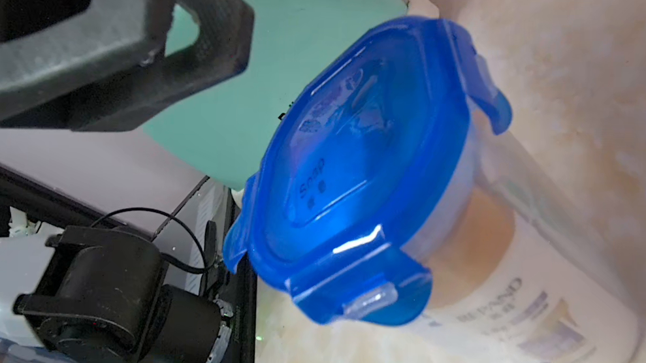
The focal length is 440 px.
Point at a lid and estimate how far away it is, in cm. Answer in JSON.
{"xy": [346, 187], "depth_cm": 11.6}
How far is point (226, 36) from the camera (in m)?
0.103
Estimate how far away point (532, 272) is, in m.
0.128
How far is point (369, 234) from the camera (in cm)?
10.3
